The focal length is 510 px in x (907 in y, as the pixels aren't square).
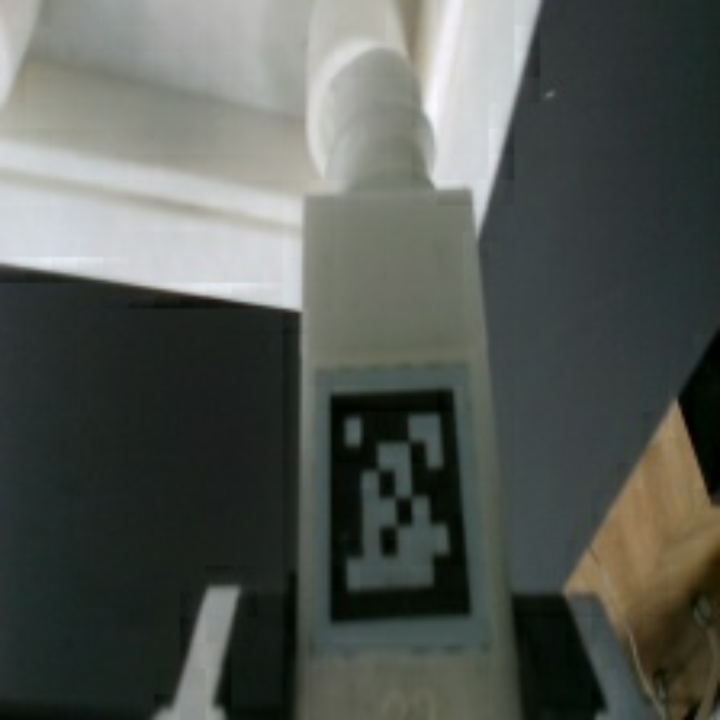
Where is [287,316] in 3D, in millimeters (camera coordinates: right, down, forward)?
(-35, -9, 226)

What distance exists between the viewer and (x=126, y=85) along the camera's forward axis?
0.169 metres

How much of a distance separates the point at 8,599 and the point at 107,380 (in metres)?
0.152

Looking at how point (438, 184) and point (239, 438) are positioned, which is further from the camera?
point (239, 438)

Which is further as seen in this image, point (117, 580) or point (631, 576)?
point (631, 576)

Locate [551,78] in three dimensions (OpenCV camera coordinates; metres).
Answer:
(0.068, -0.056, 0.185)

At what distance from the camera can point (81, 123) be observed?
0.158m

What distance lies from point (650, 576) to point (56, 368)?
1976 millimetres

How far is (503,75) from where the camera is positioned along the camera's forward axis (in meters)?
0.150

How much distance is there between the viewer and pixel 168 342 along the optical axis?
22.8 cm

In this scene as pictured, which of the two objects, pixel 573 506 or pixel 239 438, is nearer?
pixel 239 438

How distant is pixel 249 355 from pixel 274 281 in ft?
0.206

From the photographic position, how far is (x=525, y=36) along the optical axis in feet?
0.477

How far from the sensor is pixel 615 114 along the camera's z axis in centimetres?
19.4

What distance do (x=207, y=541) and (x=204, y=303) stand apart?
0.372ft

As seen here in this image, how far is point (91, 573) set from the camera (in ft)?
1.012

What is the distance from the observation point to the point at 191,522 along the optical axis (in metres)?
0.292
